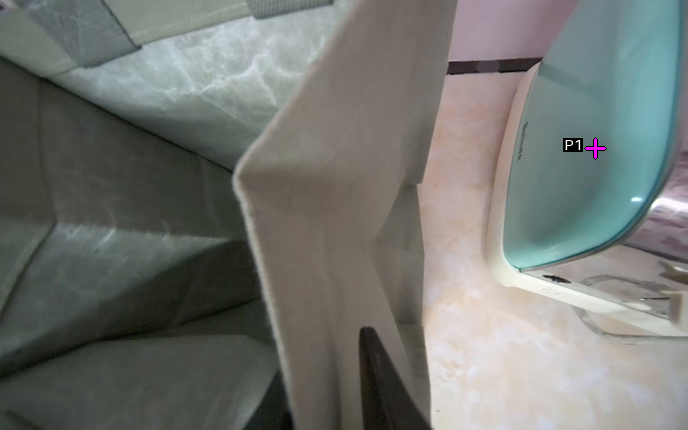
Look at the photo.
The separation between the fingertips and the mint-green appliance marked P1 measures 19.9 cm.
